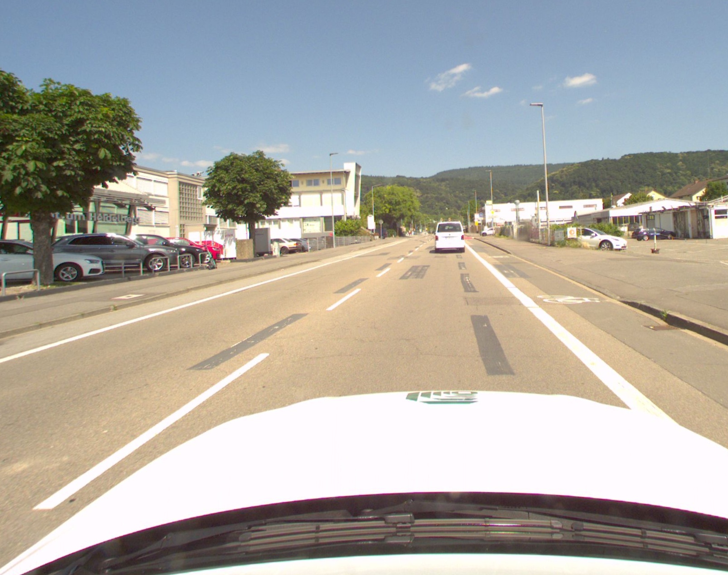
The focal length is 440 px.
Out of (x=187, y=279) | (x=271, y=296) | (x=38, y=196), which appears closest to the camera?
(x=271, y=296)

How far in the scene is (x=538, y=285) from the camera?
37.0 ft

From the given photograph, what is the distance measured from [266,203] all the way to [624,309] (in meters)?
22.8

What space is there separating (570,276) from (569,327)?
22.8 feet

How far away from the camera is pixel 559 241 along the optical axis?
971 inches

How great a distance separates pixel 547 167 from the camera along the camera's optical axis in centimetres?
2599

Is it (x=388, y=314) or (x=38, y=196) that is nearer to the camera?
(x=388, y=314)

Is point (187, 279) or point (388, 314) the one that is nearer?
point (388, 314)

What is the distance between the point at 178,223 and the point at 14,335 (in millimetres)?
42668

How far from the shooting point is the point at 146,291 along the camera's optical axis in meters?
14.9

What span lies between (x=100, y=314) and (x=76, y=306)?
107 cm

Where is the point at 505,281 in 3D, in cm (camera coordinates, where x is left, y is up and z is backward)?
(-402, 15, -1199)

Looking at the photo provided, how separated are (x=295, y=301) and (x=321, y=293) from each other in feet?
4.03

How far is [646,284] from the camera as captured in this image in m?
9.43

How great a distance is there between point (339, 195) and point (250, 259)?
4555 cm

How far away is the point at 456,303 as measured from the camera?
8.92m

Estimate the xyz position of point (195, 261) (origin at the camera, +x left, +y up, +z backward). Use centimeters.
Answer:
(819, 144, -2387)

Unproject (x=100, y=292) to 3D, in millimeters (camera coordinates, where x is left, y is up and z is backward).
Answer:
(7675, -12, -14788)

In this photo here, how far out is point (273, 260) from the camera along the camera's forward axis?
88.4 feet

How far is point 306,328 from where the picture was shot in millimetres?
7354

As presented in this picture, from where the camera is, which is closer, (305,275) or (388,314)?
(388,314)

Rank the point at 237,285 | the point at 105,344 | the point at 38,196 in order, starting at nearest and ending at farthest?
1. the point at 105,344
2. the point at 38,196
3. the point at 237,285

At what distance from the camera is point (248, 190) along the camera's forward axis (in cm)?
2671
